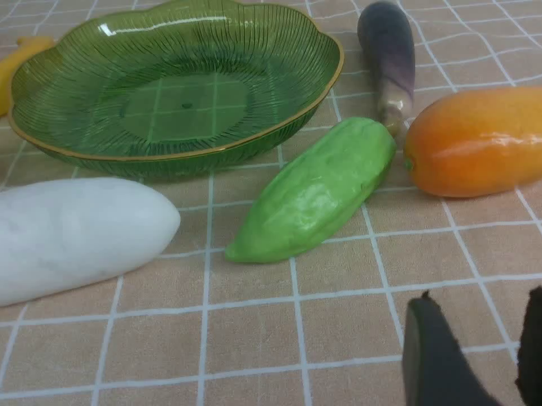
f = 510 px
Taking depth into account, what's the distance between the gourd near (316, 191) and pixel (517, 246)? [cm]
11.9 centimeters
Give me the range from the camera to the gourd near (316, 191). [cm]
26.8 centimeters
Looking at this photo, is pixel (374, 330) farther from the camera than pixel (477, 54)?
no
What is the distance between pixel (419, 230) and pixel (477, 54), measured point to point? [cm]
23.4 centimeters
Find how much deeper pixel (447, 205) is than pixel (403, 323) in this image. [cm]
6.1 centimeters
Pixel (419, 230) is how far from the camera? [cm]
29.8 centimeters
Depth estimate for pixel (532, 145), please. [cm]
28.2 centimeters
